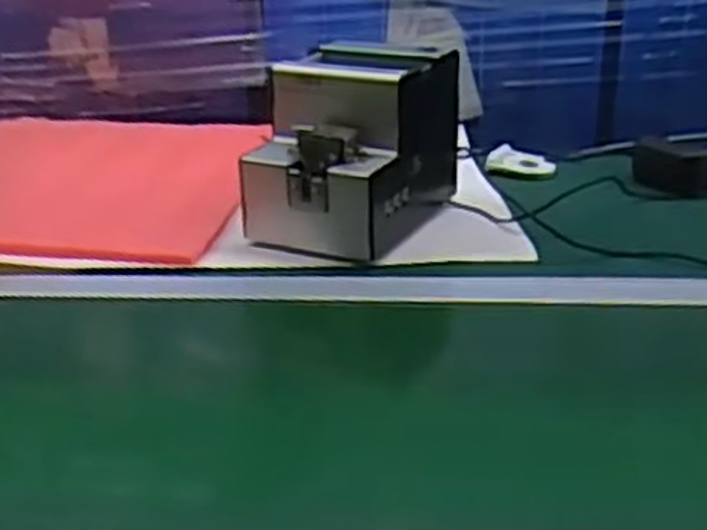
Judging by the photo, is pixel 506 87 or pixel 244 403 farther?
pixel 244 403

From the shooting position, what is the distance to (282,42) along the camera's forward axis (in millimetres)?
1179

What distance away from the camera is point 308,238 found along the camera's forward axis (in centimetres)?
83.6

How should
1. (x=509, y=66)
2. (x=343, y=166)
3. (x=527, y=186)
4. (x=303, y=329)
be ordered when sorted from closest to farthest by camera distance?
(x=343, y=166) < (x=527, y=186) < (x=509, y=66) < (x=303, y=329)

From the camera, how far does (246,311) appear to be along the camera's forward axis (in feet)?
4.393

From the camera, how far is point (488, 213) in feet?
3.064

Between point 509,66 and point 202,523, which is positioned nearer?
point 509,66

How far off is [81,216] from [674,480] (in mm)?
752

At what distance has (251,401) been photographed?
136.3cm

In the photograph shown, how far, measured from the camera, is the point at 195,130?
1.148 meters

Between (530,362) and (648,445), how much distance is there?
174mm

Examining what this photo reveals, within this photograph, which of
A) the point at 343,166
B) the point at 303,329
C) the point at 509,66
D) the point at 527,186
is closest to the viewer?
the point at 343,166

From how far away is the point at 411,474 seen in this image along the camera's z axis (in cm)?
132.8

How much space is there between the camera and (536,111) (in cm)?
120.4

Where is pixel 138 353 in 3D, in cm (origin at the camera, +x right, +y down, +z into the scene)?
(-29.2, 12.1, 135.9)

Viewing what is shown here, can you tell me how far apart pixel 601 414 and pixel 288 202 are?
60.2 cm

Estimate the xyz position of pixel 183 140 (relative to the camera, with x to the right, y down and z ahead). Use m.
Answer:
(-0.192, -0.140, 1.125)

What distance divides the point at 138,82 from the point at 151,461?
527 mm

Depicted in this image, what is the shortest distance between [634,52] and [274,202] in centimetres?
55.0

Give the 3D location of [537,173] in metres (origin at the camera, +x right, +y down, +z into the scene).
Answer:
(0.195, -0.097, 1.060)

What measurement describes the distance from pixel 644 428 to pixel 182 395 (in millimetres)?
606

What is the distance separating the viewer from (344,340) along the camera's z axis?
1339mm

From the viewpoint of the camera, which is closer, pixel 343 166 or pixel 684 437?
pixel 343 166
